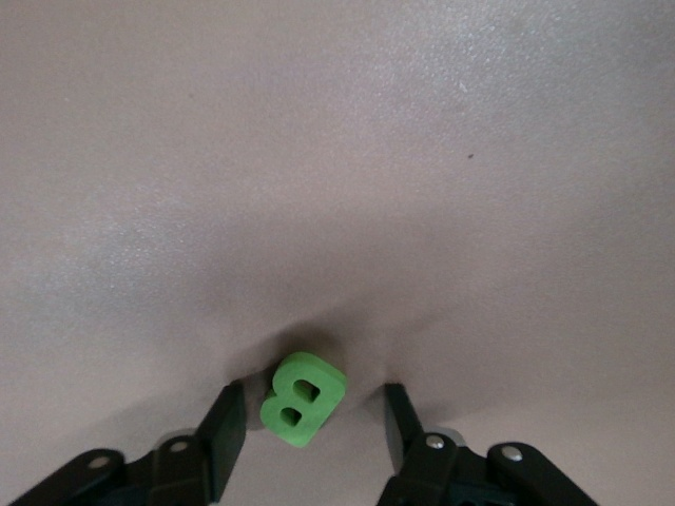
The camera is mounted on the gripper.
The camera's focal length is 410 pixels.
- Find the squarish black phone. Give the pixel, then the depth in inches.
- I can't spot any squarish black phone.
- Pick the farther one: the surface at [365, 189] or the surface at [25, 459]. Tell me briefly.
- The surface at [25, 459].
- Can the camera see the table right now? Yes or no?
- yes
